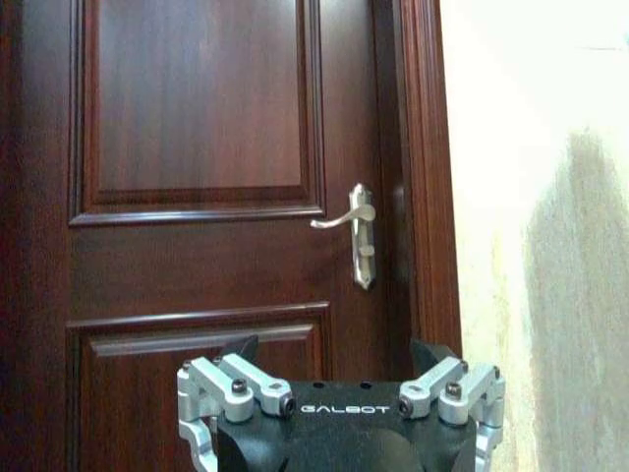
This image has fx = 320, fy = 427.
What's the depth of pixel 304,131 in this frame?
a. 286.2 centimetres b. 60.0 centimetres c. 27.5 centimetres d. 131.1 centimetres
b
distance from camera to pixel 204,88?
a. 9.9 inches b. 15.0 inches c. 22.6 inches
c
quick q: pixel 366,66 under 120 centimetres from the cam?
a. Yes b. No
a
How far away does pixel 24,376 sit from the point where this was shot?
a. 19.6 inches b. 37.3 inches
a
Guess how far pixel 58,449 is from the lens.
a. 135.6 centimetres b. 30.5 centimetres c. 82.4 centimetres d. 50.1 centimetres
d
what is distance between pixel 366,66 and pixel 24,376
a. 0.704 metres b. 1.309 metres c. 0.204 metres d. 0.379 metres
a
